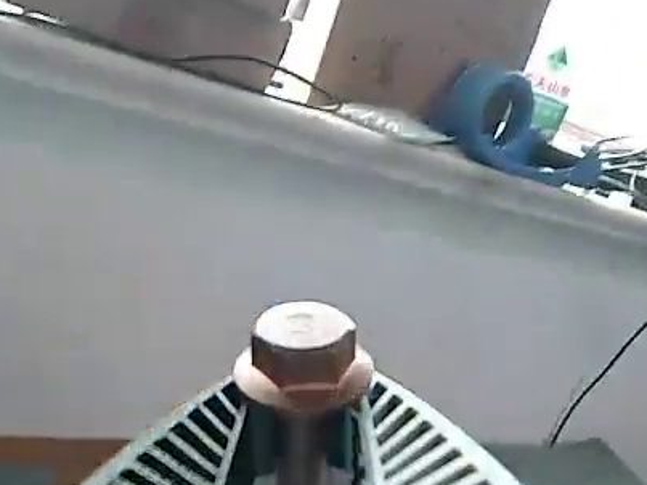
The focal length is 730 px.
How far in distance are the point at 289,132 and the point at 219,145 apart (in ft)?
0.162

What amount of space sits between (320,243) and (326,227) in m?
0.014

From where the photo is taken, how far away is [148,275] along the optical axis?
0.509 meters

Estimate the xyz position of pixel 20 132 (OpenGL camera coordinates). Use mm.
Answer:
(-184, 67, -442)

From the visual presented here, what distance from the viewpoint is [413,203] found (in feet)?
1.927

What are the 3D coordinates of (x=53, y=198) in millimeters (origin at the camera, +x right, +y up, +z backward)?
(-172, 28, -463)

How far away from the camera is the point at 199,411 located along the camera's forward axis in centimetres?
10.9

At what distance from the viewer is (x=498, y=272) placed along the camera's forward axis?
0.653 meters

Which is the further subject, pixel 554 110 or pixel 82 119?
pixel 554 110

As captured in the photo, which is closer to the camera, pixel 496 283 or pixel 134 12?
pixel 134 12

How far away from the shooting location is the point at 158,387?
538 millimetres

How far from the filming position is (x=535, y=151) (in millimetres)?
618

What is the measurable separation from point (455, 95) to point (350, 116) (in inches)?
4.40

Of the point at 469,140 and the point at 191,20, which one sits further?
the point at 469,140

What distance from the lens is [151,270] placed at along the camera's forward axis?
1.668ft

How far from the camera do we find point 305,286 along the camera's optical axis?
0.568 m

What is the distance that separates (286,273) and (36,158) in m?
0.198

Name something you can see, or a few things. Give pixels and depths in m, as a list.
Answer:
- bolt (302,349): 0.110 m
